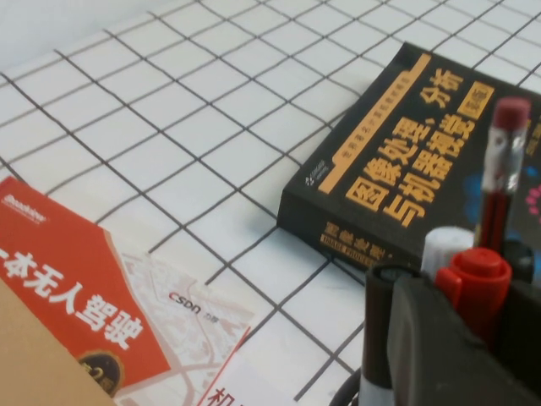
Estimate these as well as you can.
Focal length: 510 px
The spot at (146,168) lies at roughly 0.344 m from the camera.
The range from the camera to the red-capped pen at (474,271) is 0.106 m.
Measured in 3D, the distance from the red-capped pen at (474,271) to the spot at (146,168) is 0.272 m.
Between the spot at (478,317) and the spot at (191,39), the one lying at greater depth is the spot at (191,39).
